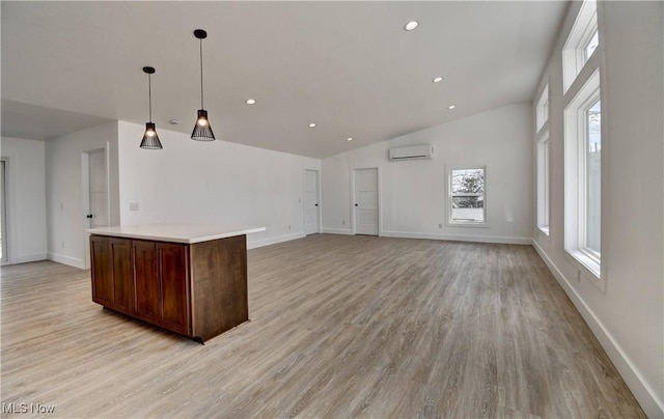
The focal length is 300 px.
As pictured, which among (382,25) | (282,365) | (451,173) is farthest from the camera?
(451,173)

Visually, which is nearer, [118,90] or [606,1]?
[606,1]

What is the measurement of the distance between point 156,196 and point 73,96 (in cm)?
174

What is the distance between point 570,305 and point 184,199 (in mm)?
5668

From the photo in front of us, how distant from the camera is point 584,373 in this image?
1.91 m

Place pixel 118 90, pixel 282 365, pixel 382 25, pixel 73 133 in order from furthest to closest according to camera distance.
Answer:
1. pixel 73 133
2. pixel 118 90
3. pixel 382 25
4. pixel 282 365

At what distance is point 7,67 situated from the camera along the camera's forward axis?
2.87 m

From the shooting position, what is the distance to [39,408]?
1.68m

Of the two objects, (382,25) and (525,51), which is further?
(525,51)

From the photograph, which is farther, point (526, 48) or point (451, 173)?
point (451, 173)

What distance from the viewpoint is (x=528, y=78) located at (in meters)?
5.00

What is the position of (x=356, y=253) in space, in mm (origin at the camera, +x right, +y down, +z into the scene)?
(484, 875, 5895)

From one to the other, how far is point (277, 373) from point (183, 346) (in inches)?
35.8

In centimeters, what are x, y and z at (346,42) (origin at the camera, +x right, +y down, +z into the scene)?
(15, -179, 317)

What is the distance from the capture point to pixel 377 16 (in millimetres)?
2816

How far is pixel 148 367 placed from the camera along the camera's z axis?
2.06 metres

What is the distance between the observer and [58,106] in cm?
371

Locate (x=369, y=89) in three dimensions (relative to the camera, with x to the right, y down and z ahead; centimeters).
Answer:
(58, -183, 453)

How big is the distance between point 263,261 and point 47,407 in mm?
3627

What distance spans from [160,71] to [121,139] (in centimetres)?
181

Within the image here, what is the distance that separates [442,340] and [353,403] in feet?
3.42

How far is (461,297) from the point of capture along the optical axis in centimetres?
335

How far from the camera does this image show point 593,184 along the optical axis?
120 inches
